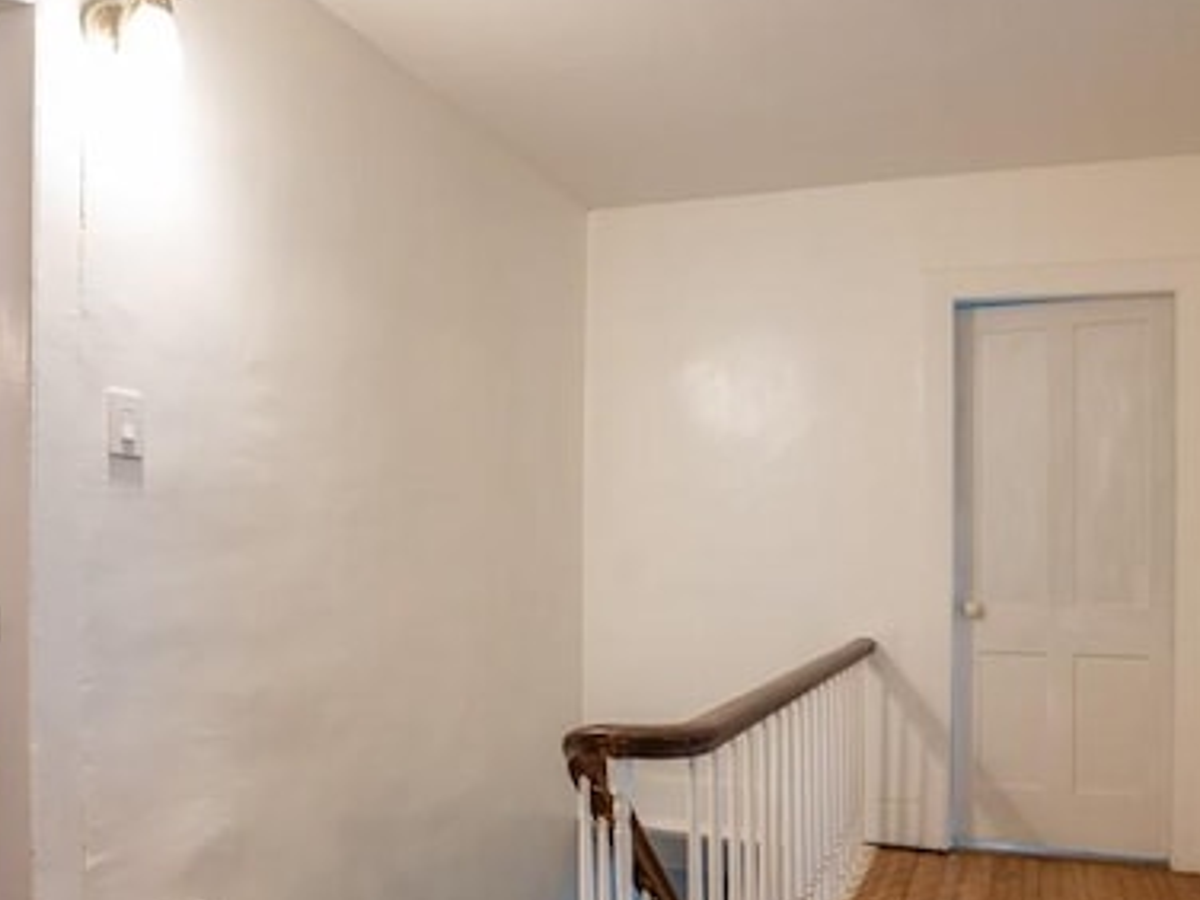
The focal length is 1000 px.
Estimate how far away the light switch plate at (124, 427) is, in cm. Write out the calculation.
Edges: (122, 388), (126, 459)
Physical size ≈ 14.5 cm
Size in the image = √((126 − 122)² + (459 − 388)²) = 71 px
Depth = focal length × physical size / size in the image = 1000 × 14.5 / 71 = 204.2 cm
